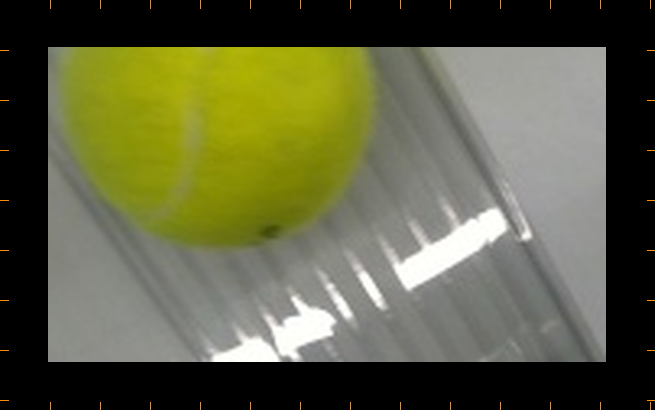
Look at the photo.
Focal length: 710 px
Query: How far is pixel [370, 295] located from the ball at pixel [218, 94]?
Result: Around 3.6 inches
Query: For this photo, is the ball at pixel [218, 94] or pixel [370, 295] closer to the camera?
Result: The ball at pixel [218, 94]
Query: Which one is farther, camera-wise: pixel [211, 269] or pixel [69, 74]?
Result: Pixel [211, 269]
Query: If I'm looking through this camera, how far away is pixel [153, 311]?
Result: Around 8.2 inches
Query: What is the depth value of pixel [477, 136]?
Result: Around 7.9 inches
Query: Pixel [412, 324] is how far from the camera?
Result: Around 8.4 inches
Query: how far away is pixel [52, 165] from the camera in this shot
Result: Around 7.8 inches
